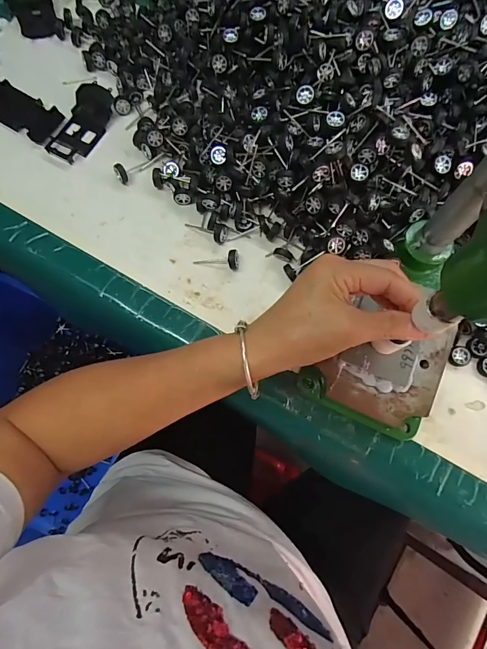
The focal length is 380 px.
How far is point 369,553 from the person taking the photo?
0.49m

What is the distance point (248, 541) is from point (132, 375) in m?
0.20

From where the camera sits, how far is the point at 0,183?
414 mm

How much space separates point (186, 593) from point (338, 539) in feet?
1.12

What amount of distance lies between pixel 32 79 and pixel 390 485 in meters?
0.60

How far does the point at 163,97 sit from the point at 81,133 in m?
0.10

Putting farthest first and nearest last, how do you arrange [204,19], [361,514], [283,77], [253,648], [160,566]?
[361,514], [204,19], [283,77], [160,566], [253,648]

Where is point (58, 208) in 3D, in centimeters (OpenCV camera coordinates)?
(-20.3, -12.7, 41.2)

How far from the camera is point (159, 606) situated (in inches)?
8.20

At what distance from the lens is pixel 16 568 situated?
20.8 cm

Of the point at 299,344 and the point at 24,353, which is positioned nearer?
the point at 299,344

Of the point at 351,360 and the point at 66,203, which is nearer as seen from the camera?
the point at 351,360

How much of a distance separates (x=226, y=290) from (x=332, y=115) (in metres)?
0.19

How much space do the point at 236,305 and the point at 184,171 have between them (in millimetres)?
162

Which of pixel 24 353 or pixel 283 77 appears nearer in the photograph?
pixel 283 77

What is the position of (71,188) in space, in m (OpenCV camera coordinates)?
(-0.193, -0.153, 0.421)

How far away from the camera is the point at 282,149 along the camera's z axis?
35.8cm

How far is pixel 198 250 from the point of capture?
39.8 cm

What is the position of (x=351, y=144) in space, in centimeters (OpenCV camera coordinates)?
(10.2, -17.0, 35.5)

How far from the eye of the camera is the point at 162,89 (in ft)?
1.43

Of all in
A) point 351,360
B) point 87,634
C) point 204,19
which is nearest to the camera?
point 87,634

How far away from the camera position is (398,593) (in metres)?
0.88

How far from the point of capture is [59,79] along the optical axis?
0.45m
